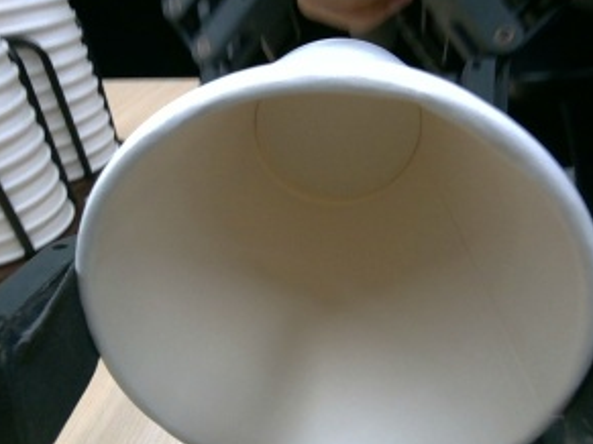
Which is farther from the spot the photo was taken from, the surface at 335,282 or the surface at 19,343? Seen from the camera, of the surface at 335,282 and the surface at 19,343 the further one is the surface at 335,282.
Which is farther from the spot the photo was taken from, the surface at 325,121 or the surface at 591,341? Seen from the camera, of the surface at 325,121 and the surface at 591,341 the further one is the surface at 325,121.
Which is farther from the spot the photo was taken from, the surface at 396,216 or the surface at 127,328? Seen from the camera, of the surface at 396,216 and the surface at 127,328 the further one is the surface at 396,216.
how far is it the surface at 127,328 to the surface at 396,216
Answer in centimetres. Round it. The straight-line distance between the surface at 127,328 and the surface at 396,216 is 7 centimeters.
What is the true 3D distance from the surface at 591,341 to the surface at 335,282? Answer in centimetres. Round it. Straight-line distance, the surface at 591,341 to the surface at 335,282: 6 centimeters.
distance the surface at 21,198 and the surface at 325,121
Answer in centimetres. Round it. The distance from the surface at 21,198 to the surface at 325,121 is 23 centimeters.
